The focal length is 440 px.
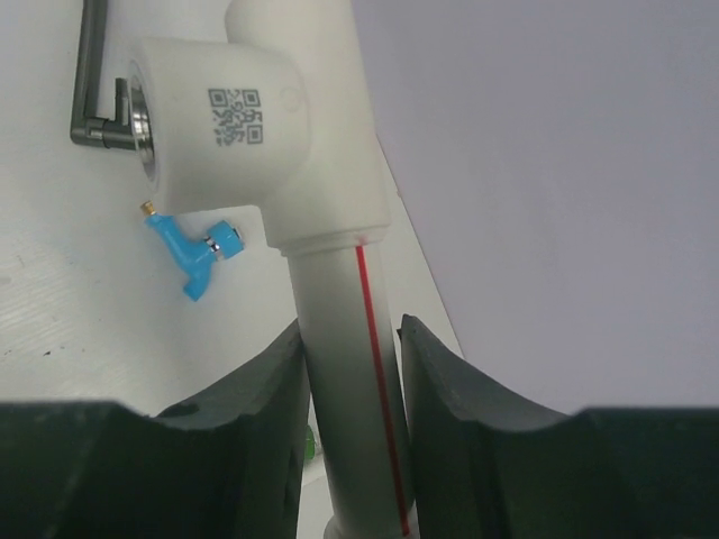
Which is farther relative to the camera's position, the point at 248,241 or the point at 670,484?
the point at 248,241

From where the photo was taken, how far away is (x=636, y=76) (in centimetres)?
35.4

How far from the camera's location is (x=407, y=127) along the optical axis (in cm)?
56.3

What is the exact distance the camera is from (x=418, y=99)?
52.9cm

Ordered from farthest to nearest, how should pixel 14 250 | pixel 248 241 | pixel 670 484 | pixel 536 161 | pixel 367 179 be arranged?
pixel 248 241, pixel 536 161, pixel 14 250, pixel 367 179, pixel 670 484

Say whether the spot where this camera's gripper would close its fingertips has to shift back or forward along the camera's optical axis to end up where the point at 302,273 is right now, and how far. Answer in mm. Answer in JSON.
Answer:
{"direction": "back", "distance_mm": 40}

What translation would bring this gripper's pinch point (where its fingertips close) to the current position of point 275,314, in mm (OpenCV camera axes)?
(-99, 29, 370)

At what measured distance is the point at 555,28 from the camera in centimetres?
38.1

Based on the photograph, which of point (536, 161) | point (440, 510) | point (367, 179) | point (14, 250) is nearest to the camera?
point (440, 510)

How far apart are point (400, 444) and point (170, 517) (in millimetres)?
79

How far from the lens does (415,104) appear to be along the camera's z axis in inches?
21.16

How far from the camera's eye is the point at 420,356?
0.11 metres

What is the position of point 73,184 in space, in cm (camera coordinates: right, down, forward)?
(-26.9, -8.5, 40.6)

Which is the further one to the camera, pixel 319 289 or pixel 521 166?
pixel 521 166

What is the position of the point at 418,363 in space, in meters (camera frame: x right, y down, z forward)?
(0.014, 0.022, 0.108)

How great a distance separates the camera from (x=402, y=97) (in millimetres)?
546

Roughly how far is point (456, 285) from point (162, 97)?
0.58 m

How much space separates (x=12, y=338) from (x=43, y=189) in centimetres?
13.5

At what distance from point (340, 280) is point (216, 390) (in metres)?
0.04

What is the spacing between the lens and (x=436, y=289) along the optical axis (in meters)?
0.67

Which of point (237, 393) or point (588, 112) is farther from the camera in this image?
point (588, 112)

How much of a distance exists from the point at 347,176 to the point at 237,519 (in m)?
0.07

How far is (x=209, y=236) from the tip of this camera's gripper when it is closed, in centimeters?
34.9

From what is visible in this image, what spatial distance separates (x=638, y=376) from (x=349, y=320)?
491mm

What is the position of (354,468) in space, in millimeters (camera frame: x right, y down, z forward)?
(-2, 51, 115)

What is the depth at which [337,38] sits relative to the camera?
0.10 metres

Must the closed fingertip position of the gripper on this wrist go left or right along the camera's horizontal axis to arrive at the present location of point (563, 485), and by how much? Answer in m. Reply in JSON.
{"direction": "right", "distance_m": 0.020}
